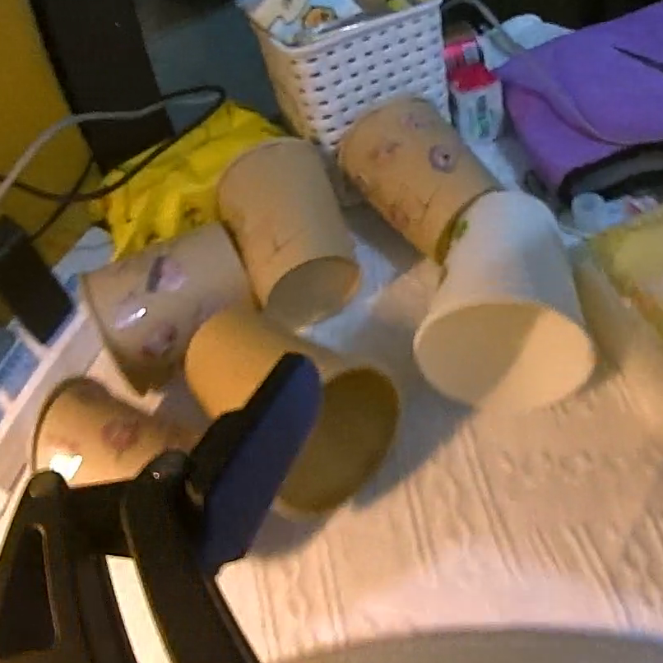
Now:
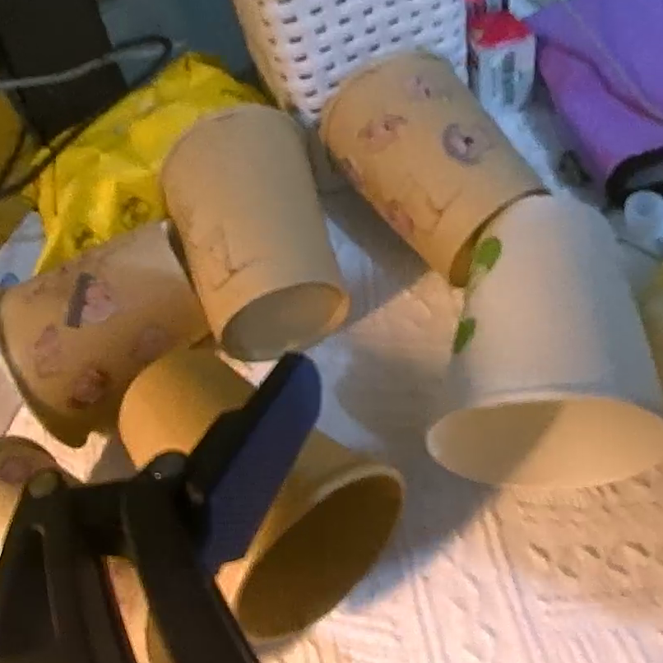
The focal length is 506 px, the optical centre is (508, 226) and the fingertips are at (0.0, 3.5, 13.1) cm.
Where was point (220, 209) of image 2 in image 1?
[265, 208]
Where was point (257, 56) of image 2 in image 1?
[286, 101]
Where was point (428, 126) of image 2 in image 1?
[418, 148]
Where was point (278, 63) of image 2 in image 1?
[305, 107]
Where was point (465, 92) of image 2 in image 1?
[448, 126]
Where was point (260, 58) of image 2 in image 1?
[289, 103]
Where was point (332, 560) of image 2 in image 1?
[345, 463]
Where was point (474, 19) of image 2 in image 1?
[454, 70]
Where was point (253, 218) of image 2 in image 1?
[292, 214]
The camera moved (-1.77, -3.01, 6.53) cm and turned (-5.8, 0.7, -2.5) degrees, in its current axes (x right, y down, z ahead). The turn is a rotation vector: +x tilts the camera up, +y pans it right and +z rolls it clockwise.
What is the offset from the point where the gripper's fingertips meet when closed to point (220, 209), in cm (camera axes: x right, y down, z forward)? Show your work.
Match in image 1: (265, 208)
Lens distortion: noticeable, but triangulation still works here
Without the rotation = (265, 208) rotated by (5.8, -0.7, 2.5) degrees = (257, 145)
Disparity in y = 145 − 209 = -64 px
Pixels from centre = 145 − 226 = -81 px
Depth = (focal length × move down − pixels from centre × move ahead) / disparity = (506 × (-3.01) − (-81) × 6.53) / (-64) = (-1523.06 − (-528.93)) / (-64) = -994.13 / (-64) = 15.5 cm
Right of the camera ≈ -10.0 cm
Down from the camera ≈ -0.6 cm
Offset = (right, down, depth) − fingertips = (-10.0, -0.6, 15.5) − (0.0, 3.5, 13.1) = (-10.0, -4.1, 2.4) cm
Between the fingers? no
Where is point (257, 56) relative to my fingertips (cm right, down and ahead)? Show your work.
Match in image 1: (286, 101)
Lens distortion: too large to triangulate
Depth by eye ≈ 21.4 cm
Right of the camera ≈ -12.2 cm
Down from the camera ≈ -8.3 cm
Offset = (right, down, depth) − fingertips = (-12.2, -8.3, 21.4) − (0.0, 3.5, 13.1) = (-12.2, -11.8, 8.3) cm
Between the fingers? no
